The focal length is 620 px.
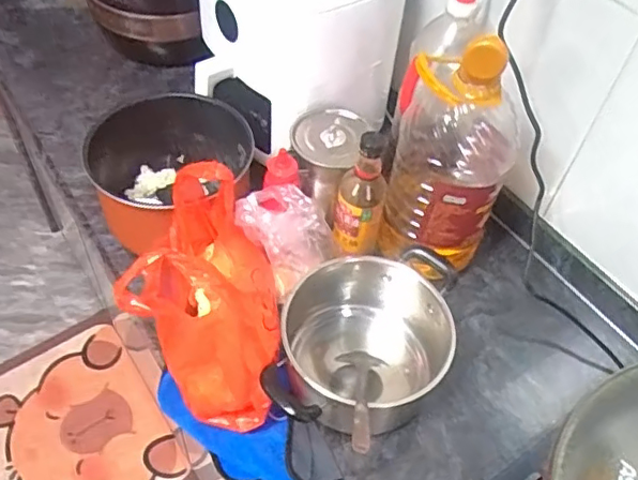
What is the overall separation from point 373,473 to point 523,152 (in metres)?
0.447

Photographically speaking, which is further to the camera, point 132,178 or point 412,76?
point 132,178

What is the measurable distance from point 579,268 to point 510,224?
4.88 inches

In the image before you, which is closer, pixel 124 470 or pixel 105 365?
pixel 124 470

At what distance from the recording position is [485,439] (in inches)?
31.58

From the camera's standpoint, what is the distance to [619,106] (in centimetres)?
79.6

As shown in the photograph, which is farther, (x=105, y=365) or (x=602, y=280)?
(x=105, y=365)

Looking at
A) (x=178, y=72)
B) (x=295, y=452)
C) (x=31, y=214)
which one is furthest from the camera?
(x=31, y=214)

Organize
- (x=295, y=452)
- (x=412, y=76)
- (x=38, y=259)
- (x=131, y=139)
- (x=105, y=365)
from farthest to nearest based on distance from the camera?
1. (x=38, y=259)
2. (x=105, y=365)
3. (x=131, y=139)
4. (x=412, y=76)
5. (x=295, y=452)

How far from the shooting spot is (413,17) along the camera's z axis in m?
1.042

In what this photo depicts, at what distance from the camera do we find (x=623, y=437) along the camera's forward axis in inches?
24.23

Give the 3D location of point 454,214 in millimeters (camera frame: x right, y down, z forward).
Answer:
(181, -34, 826)

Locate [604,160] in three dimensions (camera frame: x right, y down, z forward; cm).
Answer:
(39.6, -11.1, 86.1)

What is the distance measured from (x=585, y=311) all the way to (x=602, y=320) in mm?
28

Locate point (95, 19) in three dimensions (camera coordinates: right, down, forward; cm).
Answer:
(-45.4, -44.8, 126.1)

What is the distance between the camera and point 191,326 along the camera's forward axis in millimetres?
647

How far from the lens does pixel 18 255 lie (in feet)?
6.621

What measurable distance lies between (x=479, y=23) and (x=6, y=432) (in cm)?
148.0

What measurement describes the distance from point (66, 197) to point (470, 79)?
2.202 ft

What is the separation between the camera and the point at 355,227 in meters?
0.863

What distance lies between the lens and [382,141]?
773 mm

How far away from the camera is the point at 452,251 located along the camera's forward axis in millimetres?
896

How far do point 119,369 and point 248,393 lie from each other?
46.04 inches
